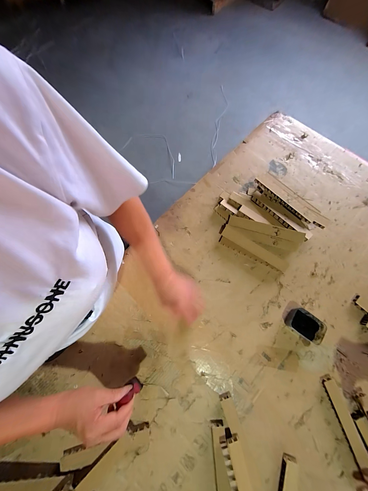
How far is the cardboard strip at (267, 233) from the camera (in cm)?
51.8
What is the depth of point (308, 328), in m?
0.452
